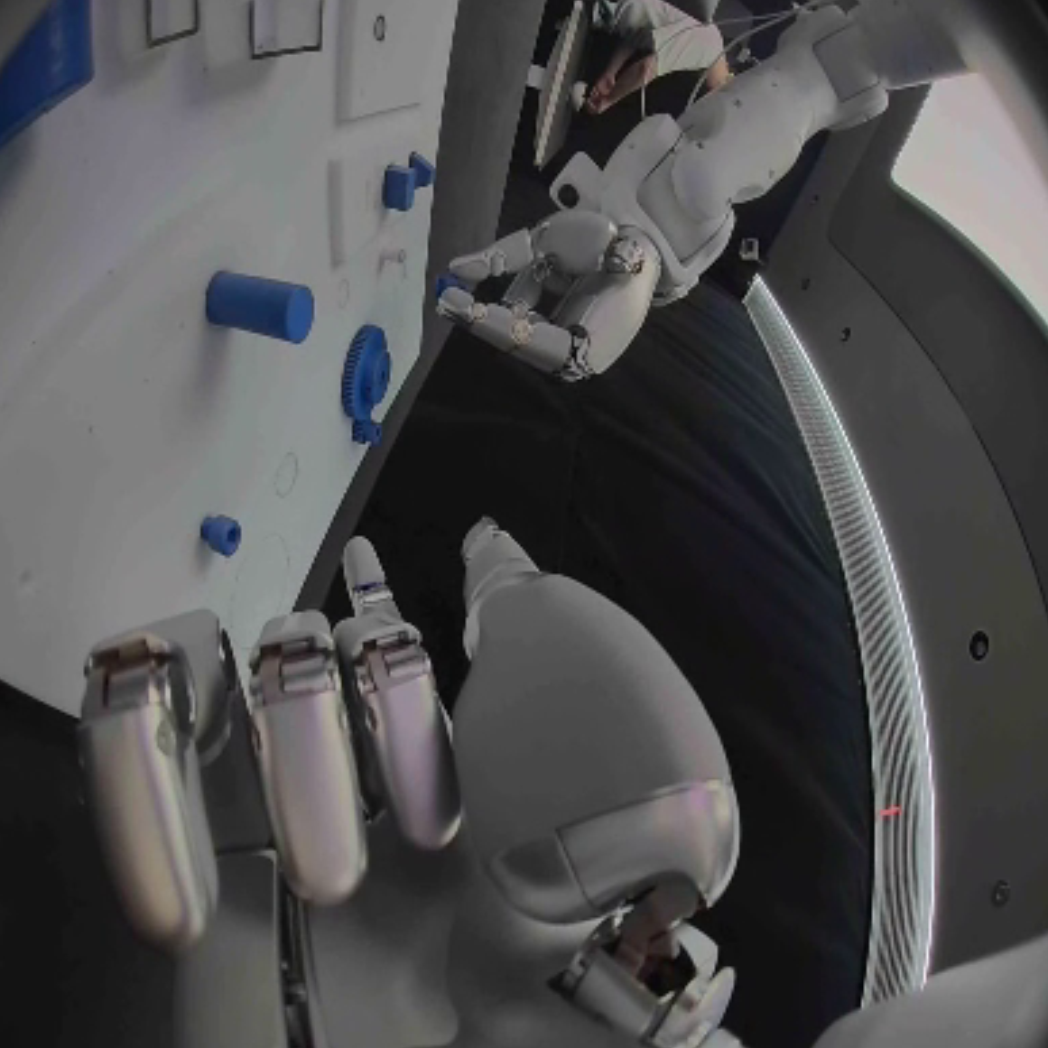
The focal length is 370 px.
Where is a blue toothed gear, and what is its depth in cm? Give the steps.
Location: (366, 375)
Edge pixels: (365, 326), (365, 442)
Span in pixels = 442 − 326 = 116 px
Physical span ≈ 7.8 cm
Distance = focal length × physical span / span in pixels = 370 × 7.8 / 116 = 24.9 cm
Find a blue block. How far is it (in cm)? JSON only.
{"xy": [247, 304], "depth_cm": 9.1}
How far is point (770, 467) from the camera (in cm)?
122.8
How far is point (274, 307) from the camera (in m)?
0.091
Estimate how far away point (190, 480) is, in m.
0.112
